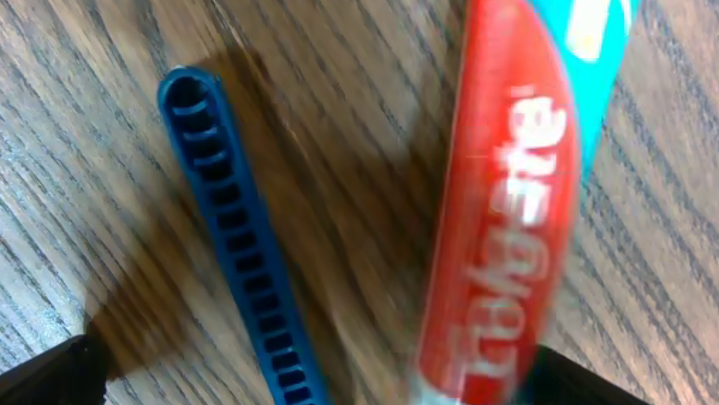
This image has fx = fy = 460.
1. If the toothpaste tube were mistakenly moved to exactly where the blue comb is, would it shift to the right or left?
left
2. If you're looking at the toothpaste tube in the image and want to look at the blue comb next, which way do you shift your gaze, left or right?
left
